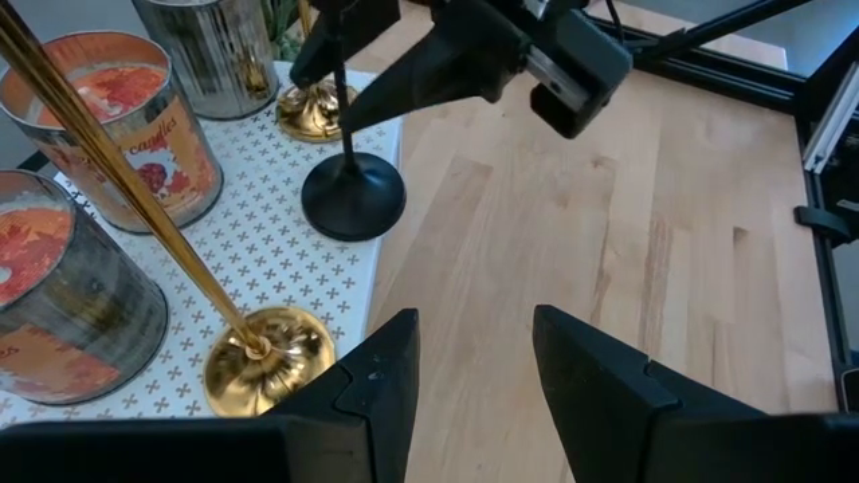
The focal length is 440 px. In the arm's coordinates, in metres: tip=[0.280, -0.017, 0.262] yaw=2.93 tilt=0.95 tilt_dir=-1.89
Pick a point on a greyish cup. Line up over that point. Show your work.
Greyish cup: pixel (220, 48)
Where the gripper would land: (397, 467)
Offset right in the image ≈ -0.138 m
Offset up in the image ≈ 0.218 m
Image right, in the arm's axes = (cos(yaw), sin(yaw)) = (cos(2.93), sin(2.93)) = (-0.978, 0.210)
Image up, in the arm's axes = (-sin(yaw), cos(yaw)) = (-0.210, -0.978)
Move = offset right · image right + offset up · image up = -0.138 · (-0.978, 0.210) + 0.218 · (-0.210, -0.978) = (0.089, -0.242) m
New position = tip + move = (0.280, -0.017) + (0.089, -0.242) = (0.369, -0.259) m
Length of the move = √(0.089² + (-0.242)²) = 0.258 m
Lined up to begin with (within 0.02 m)? 0.258 ≥ 0.02, so no
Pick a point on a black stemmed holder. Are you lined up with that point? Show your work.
Black stemmed holder: pixel (352, 195)
Where the gripper would land: (397, 467)
Offset right in the image ≈ -0.046 m
Offset up in the image ≈ 0.136 m
Image right, in the arm's axes = (cos(yaw), sin(yaw)) = (cos(2.93), sin(2.93)) = (-0.978, 0.210)
Image up, in the arm's axes = (-sin(yaw), cos(yaw)) = (-0.210, -0.978)
Move = offset right · image right + offset up · image up = -0.046 · (-0.978, 0.210) + 0.136 · (-0.210, -0.978) = (0.016, -0.143) m
New position = tip + move = (0.280, -0.017) + (0.016, -0.143) = (0.296, -0.160) m
Length of the move = √(0.016² + (-0.143)²) = 0.144 m
Lined up (within 0.02 m)? 0.144 ≥ 0.02, so no
